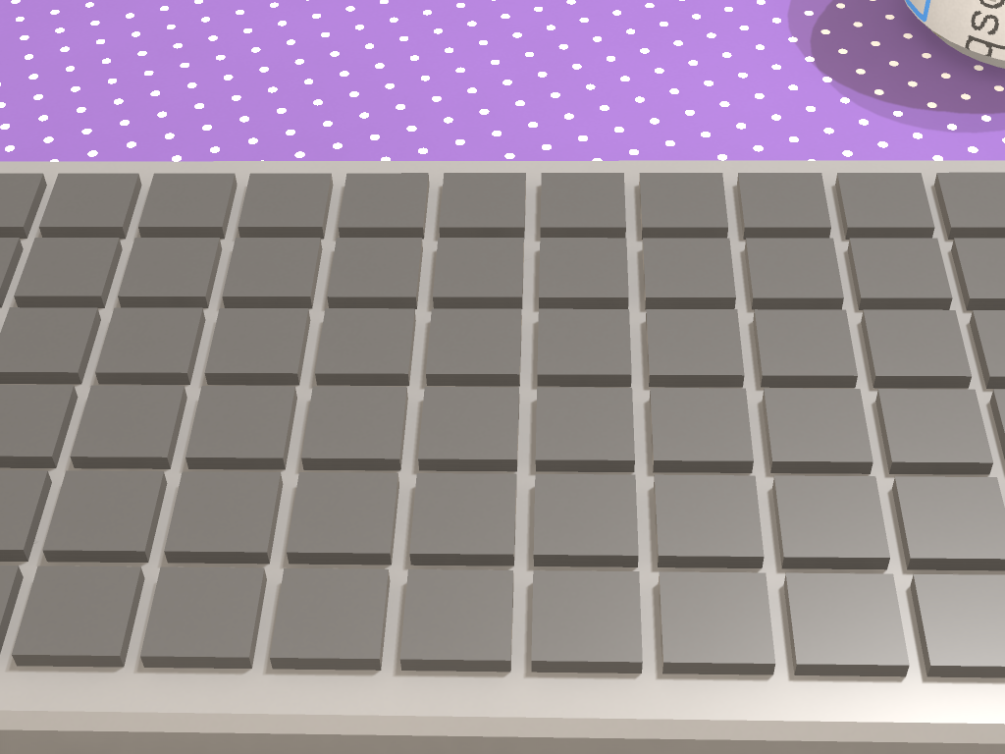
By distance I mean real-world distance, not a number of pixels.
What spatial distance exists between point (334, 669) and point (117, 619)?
0.034 metres

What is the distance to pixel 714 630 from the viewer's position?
22.3cm

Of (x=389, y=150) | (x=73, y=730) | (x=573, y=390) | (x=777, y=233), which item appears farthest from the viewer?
(x=389, y=150)

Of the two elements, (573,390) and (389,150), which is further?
(389,150)

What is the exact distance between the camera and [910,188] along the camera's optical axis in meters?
0.290

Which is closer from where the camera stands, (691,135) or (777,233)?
(777,233)

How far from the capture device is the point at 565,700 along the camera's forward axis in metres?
0.219

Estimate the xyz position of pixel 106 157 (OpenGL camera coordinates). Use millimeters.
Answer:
(-86, 48, -331)

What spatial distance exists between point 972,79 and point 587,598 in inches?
7.01

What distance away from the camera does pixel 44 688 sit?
0.730 feet

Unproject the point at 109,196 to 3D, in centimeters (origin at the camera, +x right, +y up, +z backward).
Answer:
(-7.6, 3.5, -29.5)

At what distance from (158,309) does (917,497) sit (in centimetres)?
13.4

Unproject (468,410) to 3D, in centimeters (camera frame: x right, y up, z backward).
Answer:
(-0.6, -0.6, -25.4)

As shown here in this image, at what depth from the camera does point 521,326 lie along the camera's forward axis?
27.0 centimetres

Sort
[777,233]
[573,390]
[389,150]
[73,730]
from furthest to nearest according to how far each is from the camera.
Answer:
[389,150] > [777,233] > [573,390] > [73,730]

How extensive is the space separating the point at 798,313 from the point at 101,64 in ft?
0.591

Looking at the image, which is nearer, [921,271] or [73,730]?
[73,730]

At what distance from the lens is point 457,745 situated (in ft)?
0.720

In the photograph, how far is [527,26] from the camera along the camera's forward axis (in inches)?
14.22

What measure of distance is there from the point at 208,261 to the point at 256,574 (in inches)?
2.88

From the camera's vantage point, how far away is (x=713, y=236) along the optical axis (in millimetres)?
286

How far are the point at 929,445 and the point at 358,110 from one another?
0.508 feet

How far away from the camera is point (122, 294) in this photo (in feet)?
0.905
